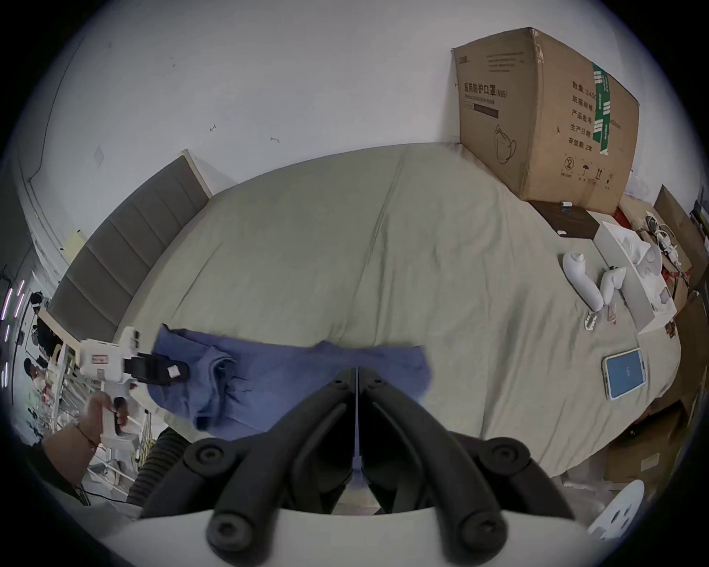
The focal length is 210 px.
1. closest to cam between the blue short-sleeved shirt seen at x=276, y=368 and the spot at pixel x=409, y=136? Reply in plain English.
From the camera's viewpoint, the closer of the blue short-sleeved shirt seen at x=276, y=368 and the spot at pixel x=409, y=136 is the blue short-sleeved shirt seen at x=276, y=368.
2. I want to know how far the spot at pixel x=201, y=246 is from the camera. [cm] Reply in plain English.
The camera sees the spot at pixel x=201, y=246 at a depth of 61.0 cm.
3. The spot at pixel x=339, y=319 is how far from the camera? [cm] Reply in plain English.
The z-distance from the camera to the spot at pixel x=339, y=319 is 31.6 cm.
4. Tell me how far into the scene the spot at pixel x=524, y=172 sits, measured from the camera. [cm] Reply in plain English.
Along the camera's viewing axis, the spot at pixel x=524, y=172 is 38.5 cm out.
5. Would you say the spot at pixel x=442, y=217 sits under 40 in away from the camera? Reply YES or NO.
YES
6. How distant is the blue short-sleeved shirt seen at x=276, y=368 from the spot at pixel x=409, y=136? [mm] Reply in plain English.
Measured point to point, the spot at pixel x=409, y=136 and the blue short-sleeved shirt seen at x=276, y=368 are 1071 mm apart.
